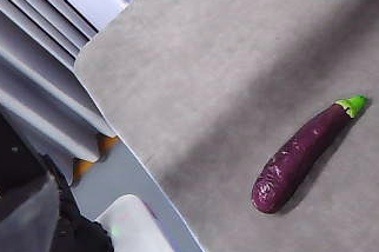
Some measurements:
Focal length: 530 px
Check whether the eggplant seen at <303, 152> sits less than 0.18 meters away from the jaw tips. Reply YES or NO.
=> NO.
